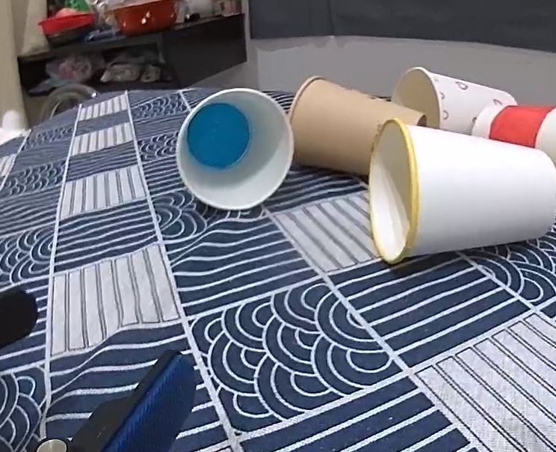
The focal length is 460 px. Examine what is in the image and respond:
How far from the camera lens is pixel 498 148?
21.5 cm

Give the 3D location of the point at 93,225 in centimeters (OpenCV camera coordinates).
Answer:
(-13.2, 0.0, 30.8)

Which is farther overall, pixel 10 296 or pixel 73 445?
pixel 10 296

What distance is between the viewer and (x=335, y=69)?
1097 millimetres

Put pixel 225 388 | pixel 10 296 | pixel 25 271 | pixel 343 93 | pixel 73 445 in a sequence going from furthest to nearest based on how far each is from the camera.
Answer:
pixel 343 93
pixel 25 271
pixel 225 388
pixel 10 296
pixel 73 445

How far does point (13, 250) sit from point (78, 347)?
13.3 centimetres

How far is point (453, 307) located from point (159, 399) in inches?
5.90

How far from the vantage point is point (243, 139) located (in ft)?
1.098

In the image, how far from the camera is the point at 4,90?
1089 mm

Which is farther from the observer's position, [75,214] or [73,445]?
[75,214]

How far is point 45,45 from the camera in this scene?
1236 millimetres

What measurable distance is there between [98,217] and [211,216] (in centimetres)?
8.9

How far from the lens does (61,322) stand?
0.219 meters

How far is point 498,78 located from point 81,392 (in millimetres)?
1032

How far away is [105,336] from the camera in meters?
0.209

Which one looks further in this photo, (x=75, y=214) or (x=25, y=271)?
(x=75, y=214)

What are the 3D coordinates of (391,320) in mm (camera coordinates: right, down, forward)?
(51, 43, 200)

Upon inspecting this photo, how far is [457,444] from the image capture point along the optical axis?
139mm

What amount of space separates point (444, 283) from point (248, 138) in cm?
18.1

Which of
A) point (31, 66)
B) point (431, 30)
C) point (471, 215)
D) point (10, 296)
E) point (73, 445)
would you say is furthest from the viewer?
point (31, 66)

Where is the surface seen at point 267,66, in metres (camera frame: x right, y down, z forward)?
(-0.038, -0.423, 1.181)

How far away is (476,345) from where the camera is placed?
0.178 m

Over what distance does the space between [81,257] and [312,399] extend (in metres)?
0.179
